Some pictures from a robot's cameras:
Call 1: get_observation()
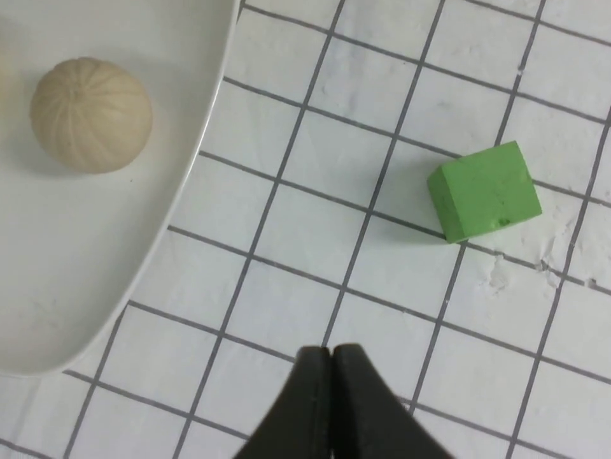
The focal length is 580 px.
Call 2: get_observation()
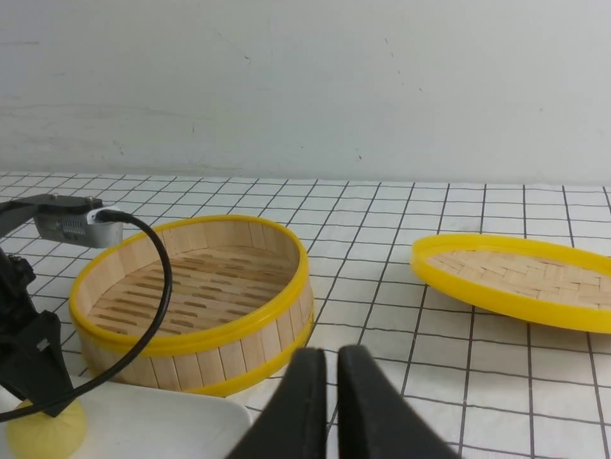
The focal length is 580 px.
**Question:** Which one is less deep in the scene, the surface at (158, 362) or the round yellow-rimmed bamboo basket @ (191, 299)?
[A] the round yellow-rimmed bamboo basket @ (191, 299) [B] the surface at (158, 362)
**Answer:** [B]

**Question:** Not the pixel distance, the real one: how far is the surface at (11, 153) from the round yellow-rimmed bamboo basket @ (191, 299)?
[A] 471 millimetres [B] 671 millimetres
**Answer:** [B]

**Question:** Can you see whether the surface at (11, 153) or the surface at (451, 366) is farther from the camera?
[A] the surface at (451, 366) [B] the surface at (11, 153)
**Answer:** [B]

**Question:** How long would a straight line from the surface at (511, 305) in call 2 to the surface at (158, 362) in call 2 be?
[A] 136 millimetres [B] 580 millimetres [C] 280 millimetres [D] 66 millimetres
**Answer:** [C]

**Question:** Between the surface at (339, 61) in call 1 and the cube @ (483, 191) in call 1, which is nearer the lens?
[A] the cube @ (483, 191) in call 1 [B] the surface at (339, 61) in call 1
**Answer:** [A]

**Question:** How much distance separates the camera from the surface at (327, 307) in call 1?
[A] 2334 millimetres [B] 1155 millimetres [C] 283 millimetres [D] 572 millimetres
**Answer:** [C]

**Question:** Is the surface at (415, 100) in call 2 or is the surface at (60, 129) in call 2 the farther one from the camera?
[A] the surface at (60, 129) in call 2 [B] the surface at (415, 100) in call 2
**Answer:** [A]

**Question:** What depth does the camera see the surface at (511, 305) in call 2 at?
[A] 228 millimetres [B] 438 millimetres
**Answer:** [B]

